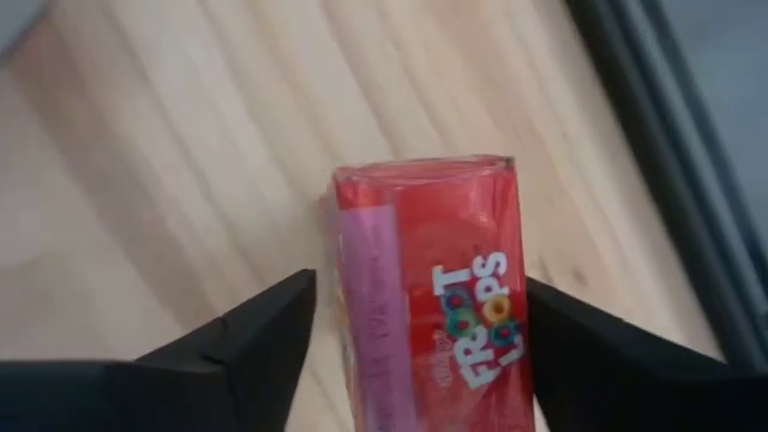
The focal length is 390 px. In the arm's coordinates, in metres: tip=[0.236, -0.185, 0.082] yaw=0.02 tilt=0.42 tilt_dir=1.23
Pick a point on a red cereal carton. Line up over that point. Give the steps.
Red cereal carton: at (438, 299)
Going straight down, the gripper lands at: (419, 285)
Gap right in the image ≈ -0.001 m
Gap up in the image ≈ 0.000 m
Image right, in the arm's axes = (cos(yaw), sin(yaw)) = (cos(0.02), sin(0.02)) = (1.000, 0.020)
Image up, in the arm's axes = (-sin(yaw), cos(yaw)) = (-0.020, 1.000)
Move = gap right × image right + gap up × image up = -0.001 × (1.000, 0.020) + 0.000 × (-0.020, 1.000) = (-0.001, 0.000) m
New position = tip + move = (0.236, -0.185) + (-0.001, 0.000) = (0.235, -0.185) m
Distance to move = √((-0.001)² + 0.000²) = 0.001 m
Lined up before the move (within 0.02 m)? 0.001 < 0.02, so yes
